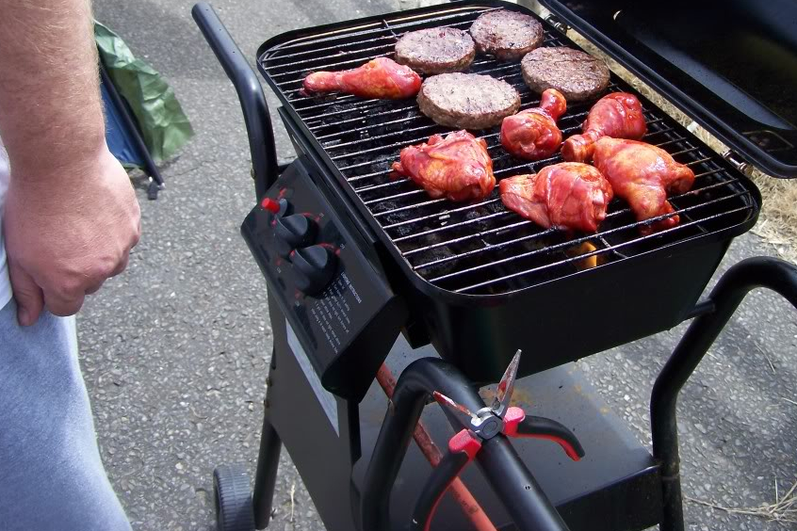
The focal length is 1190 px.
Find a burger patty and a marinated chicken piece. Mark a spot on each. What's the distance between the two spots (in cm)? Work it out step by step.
Burger patty: pixel (467, 100), depth ≈ 117.9 cm
Marinated chicken piece: pixel (368, 81), depth ≈ 120.2 cm
Offset in the image plane ≈ 10.3 cm
Depth offset = 120.2 - 117.9 = 2.3 cm
Distance = √(offset in the image plane² + depth offset²) = √(10.3² + 2.3²) = 10.6 cm
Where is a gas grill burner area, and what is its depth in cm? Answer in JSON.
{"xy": [486, 222], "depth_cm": 107.8}
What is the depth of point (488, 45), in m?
1.281
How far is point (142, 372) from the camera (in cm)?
179.6
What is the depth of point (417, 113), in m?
1.205
